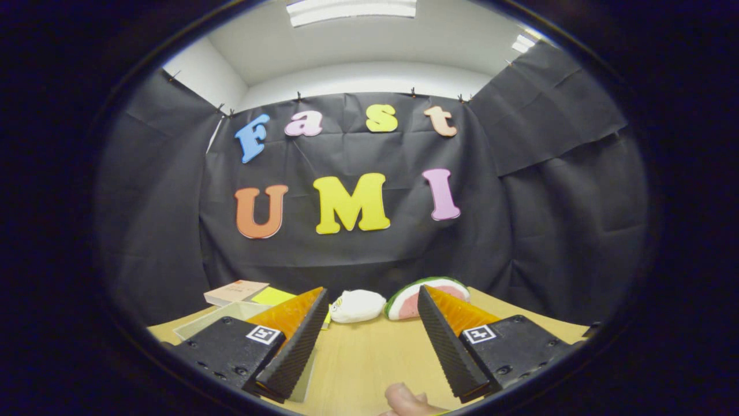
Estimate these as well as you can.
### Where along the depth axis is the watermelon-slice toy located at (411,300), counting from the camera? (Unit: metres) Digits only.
0.515

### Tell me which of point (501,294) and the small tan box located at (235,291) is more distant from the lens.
point (501,294)

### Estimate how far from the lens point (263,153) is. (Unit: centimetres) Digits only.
86.4

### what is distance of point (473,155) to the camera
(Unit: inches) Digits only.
37.1

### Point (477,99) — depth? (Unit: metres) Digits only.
0.926

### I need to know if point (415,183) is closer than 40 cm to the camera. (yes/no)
No.

